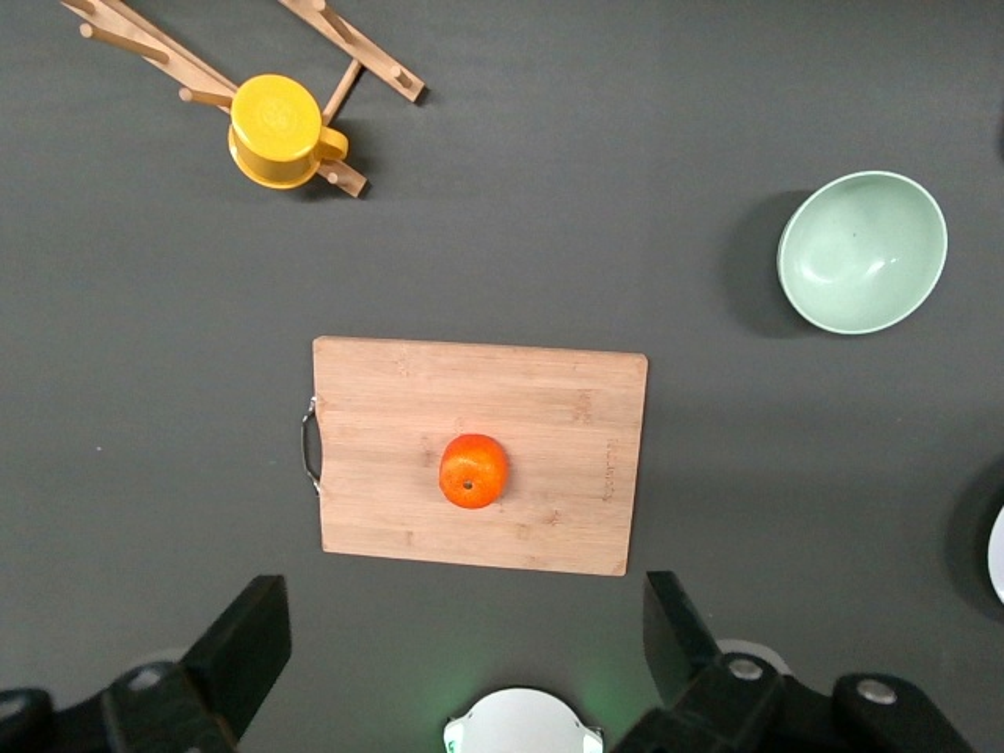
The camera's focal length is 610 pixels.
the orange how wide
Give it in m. My estimate is 0.064 metres.
